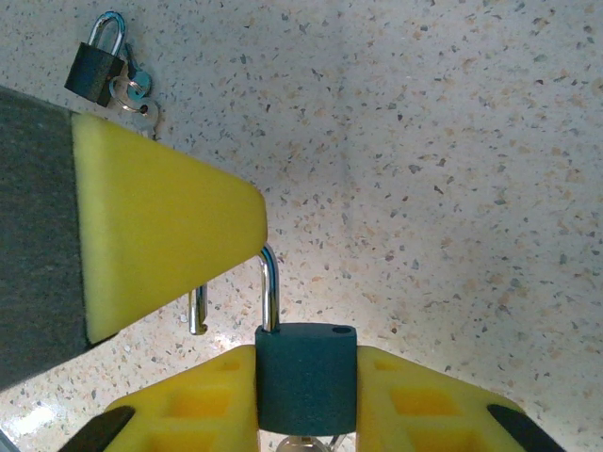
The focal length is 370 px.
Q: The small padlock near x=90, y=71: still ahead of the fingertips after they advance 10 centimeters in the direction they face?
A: Yes
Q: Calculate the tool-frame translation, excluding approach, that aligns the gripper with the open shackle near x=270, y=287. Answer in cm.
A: 0.9 centimeters left / 2.0 centimeters up
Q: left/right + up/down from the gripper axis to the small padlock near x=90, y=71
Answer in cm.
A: 11.9 centimeters left / 6.2 centimeters up
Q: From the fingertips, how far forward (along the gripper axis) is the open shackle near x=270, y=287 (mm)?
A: 6 millimeters
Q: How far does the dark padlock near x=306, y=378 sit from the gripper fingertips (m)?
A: 0.010 meters
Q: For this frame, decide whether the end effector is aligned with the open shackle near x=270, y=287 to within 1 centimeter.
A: No
